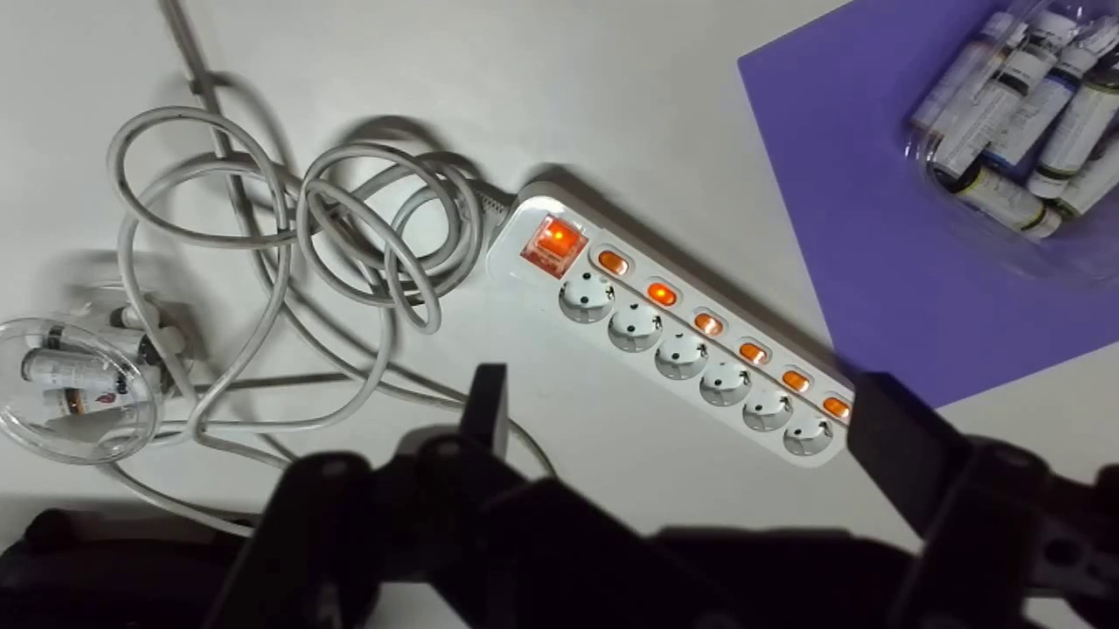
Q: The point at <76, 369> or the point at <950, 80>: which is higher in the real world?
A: the point at <76, 369>
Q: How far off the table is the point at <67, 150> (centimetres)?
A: 0.0 cm
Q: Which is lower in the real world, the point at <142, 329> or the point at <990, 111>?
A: the point at <142, 329>
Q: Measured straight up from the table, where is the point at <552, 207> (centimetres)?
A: 4.0 cm
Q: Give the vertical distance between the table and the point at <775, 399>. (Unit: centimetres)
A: 2.8 cm
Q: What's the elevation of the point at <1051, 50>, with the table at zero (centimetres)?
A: 3.5 cm
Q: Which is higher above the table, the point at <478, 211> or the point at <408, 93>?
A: the point at <478, 211>
